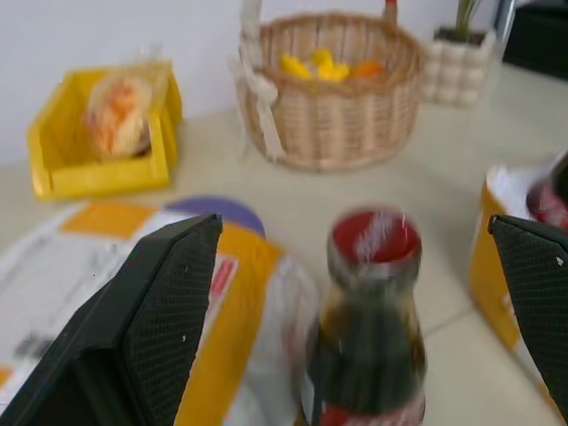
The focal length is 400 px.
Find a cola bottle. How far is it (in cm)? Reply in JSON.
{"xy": [366, 367], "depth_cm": 14.1}
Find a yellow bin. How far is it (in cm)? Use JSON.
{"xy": [65, 169], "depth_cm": 38.9}
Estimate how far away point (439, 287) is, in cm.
30.9
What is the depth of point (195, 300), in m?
0.085
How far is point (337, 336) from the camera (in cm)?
14.3
